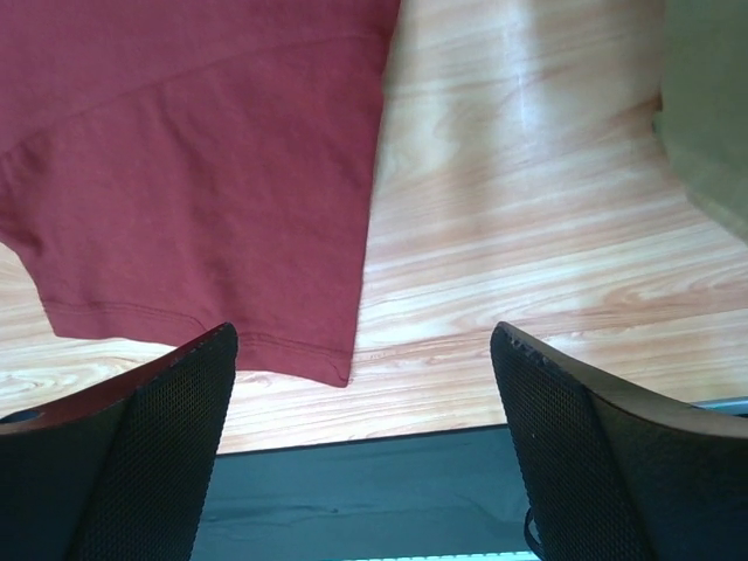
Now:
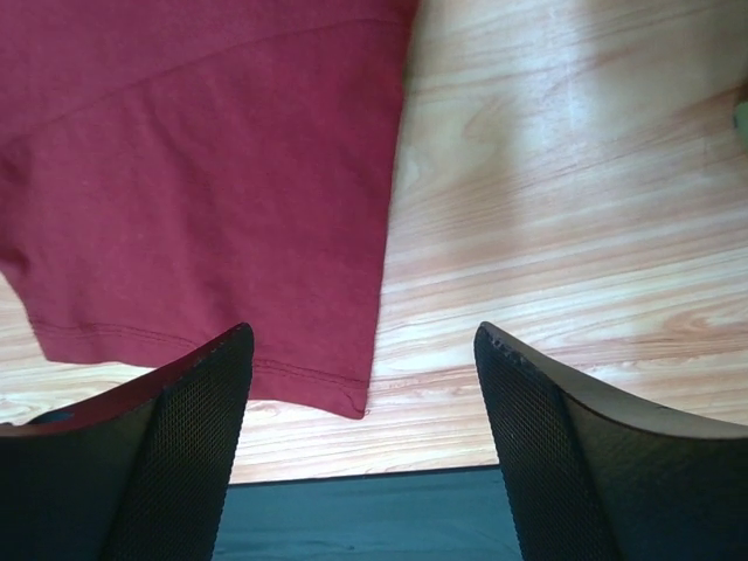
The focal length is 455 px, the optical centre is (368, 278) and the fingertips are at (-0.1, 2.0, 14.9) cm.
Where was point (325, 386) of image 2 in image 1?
[313, 357]
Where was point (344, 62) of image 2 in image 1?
[333, 71]
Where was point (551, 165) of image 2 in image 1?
[507, 160]
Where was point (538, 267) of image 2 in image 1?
[498, 248]
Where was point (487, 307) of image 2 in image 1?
[456, 285]
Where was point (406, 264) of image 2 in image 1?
[385, 246]
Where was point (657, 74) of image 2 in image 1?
[592, 86]
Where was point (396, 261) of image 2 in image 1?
[377, 243]
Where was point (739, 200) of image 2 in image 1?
[660, 192]
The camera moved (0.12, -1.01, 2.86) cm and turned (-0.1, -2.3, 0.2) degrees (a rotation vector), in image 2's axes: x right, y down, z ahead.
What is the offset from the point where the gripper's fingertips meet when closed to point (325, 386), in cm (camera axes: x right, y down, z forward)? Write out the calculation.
Match in image 1: (313, 357)
Lens distortion: small
Without the rotation = (313, 357) rotated by (0.1, 2.3, -0.2) degrees = (332, 356)
Parallax in y = 356 − 386 = -30 px
Pixels from centre = 356 − 278 = 78 px
Depth = (focal length × move down − pixels from centre × move ahead) / parallax = (455 × (-1.01) − 78 × 2.86) / (-30) = (-459.55 − 223.08) / (-30) = -682.63 / (-30) = 22.8 cm
Right of the camera = (x − centre x) × depth / focal length = (325 − 368) × 22.8 / 455 = -2.2 cm
Down from the camera = (y − centre y) × depth / focal length = (386 − 278) × 22.8 / 455 = 5.4 cm
From the fingertips = (right, down, depth) − fingertips = (-2.2, 5.4, 22.8) − (-0.1, 2.0, 14.9) = (-2.1, 3.4, 7.9) cm
If I closed now, would that point be between the fingertips? no
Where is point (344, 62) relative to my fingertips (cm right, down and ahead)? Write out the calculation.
Match in image 1: (333, 71)
Lens distortion: small
Without the rotation = (333, 71) rotated by (0.1, 2.3, -0.2) degrees = (351, 71)
Parallax in y = 71 − 62 = 9 px, too small to triangulate
Depth by eye ≈ 16.0 cm
Right of the camera = (x − centre x) × depth / focal length = (344 − 368) × 16.0 / 455 = -0.8 cm
Down from the camera = (y − centre y) × depth / focal length = (62 − 278) × 16.0 / 455 = -7.6 cm
From the fingertips = (right, down, depth) − fingertips = (-0.8, -7.6, 16.0) − (-0.1, 2.0, 14.9) = (-0.7, -9.6, 1.1) cm
If I closed now, would that point be between the fingertips? no
